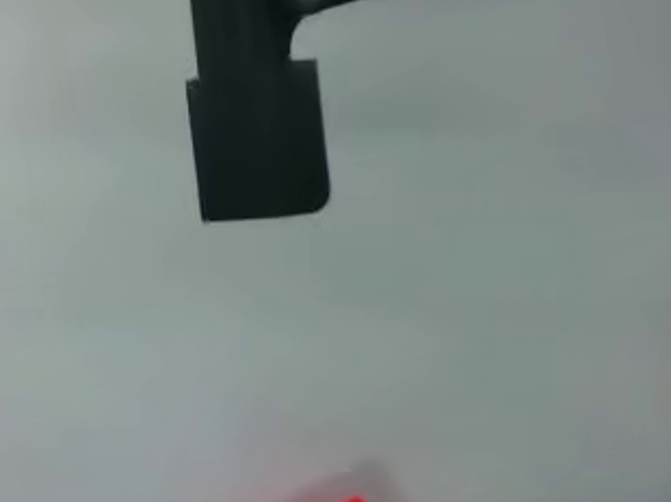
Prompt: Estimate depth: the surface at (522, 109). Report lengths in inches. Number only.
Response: 10.4

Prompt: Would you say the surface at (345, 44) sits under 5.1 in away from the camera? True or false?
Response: False.

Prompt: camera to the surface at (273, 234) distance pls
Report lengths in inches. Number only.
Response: 9.9

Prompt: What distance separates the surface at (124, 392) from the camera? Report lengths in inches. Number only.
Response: 9.4

